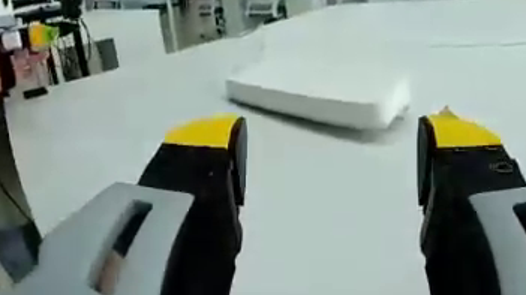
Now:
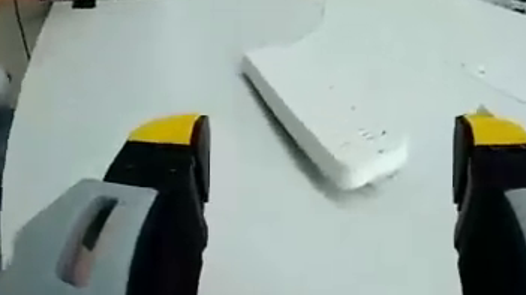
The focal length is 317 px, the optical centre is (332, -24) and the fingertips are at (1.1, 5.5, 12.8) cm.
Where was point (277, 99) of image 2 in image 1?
[283, 95]
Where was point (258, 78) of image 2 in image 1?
[252, 92]
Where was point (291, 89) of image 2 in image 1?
[290, 82]
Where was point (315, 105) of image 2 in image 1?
[317, 84]
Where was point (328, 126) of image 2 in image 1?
[340, 89]
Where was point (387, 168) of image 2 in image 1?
[402, 99]
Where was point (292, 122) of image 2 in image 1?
[307, 103]
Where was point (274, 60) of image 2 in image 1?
[257, 73]
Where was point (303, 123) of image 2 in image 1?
[319, 97]
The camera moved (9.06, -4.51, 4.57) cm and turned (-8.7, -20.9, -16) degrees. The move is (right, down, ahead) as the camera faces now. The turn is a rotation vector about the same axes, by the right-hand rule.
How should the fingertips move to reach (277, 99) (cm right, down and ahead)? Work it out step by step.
Match in image 1: (283, 95)
Lens distortion: small
Corrected for the turn = (283, 95) rotated by (8.7, 20.9, 16) degrees = (375, 41)
Shift in x = 375 - 277 = 98 px
Pixels from centre = 375 - 332 = 43 px
Depth = (focal length · move right - pixels from centre · move ahead) / shift = (317 · 9.06 - 43 · 4.57) / 98 = (2872.02 - 196.51) / 98 = 2675.51 / 98 = 27.3 cm
Right of the camera ≈ -5.0 cm
Down from the camera ≈ 11.3 cm
Offset = (right, down, depth) - fingertips = (-5.0, 11.3, 27.3) - (1.1, 5.5, 12.8) = (-6.1, 5.8, 14.5) cm
Between the fingers? no
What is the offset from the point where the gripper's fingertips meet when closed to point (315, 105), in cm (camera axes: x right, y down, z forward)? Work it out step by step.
Match in image 1: (317, 84)
Lens distortion: small
Corrected for the turn = (317, 84) rotated by (8.7, 20.9, 16) degrees = (410, 43)
Shift in x = 410 - 315 = 95 px
Pixels from centre = 410 - 332 = 78 px
Depth = (focal length · move right - pixels from centre · move ahead) / shift = (317 · 9.06 - 78 · 4.57) / 95 = (2872.02 - 356.46) / 95 = 2515.56 / 95 = 26.5 cm
Right of the camera ≈ -1.5 cm
Down from the camera ≈ 11.4 cm
Offset = (right, down, depth) - fingertips = (-1.5, 11.4, 26.5) - (1.1, 5.5, 12.8) = (-2.6, 5.9, 13.7) cm
Between the fingers? no
